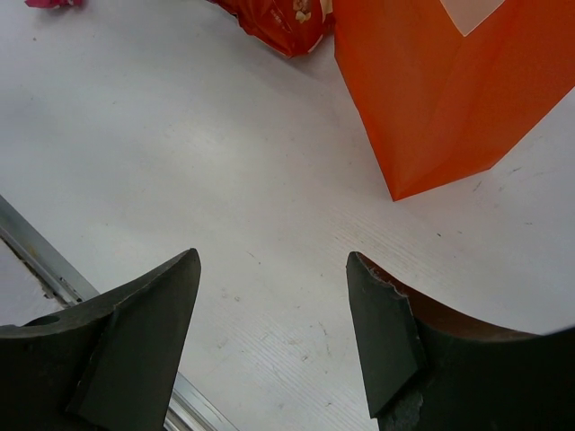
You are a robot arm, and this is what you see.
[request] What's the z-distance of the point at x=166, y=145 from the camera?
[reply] ~18.4 in.
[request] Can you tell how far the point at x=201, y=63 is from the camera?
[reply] ~19.1 in.
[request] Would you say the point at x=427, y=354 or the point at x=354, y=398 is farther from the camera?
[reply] The point at x=354, y=398.
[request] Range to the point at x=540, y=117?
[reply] ~10.7 in.
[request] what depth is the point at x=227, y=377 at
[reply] ~15.4 in.
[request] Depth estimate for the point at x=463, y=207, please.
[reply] ~15.1 in.
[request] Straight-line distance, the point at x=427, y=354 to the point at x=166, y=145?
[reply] ~18.1 in.
